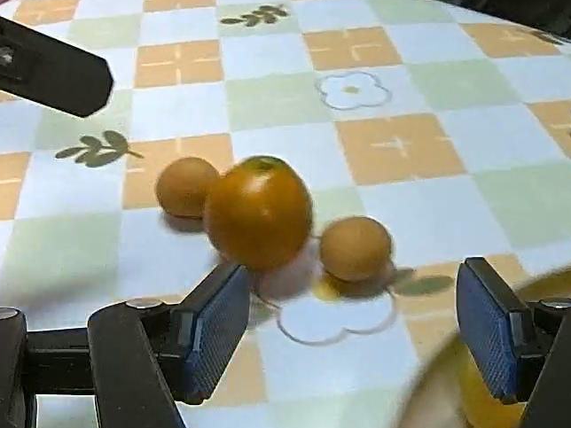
Prompt: Planning a pinch grasp on the small orange @ (257, 204): how wide is it? Round it.
Response: ~4 centimeters.

Prompt: Quick one: depth of the small orange @ (257, 204)? Round it.
Response: ~24 centimeters.

